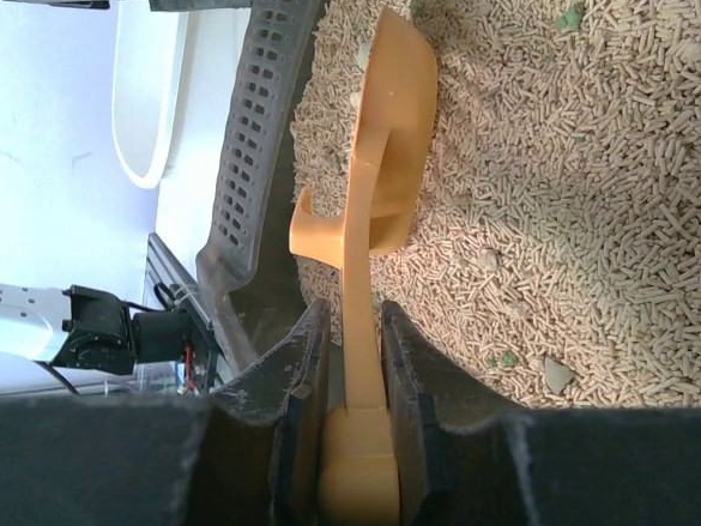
[request] What is the distance between the camera and point (254, 170), in millimetres? Number only.
[reply] 269
[request] Which is the more distant of point (561, 416) and the yellow scoop near (382, 125)?
[reply] yellow scoop near (382, 125)
[request] distance camera point (224, 361)
(Unit: millimetres) Number only.
[reply] 507
[request] How far does the camera sit from point (355, 428), in millimetres? Number only.
[reply] 93
[request] What distance separates point (104, 158) from the camera, in millimetres? Number only.
[reply] 770
[request] In this picture, how far from the camera is point (434, 138), in millimetres? Number only.
[reply] 220
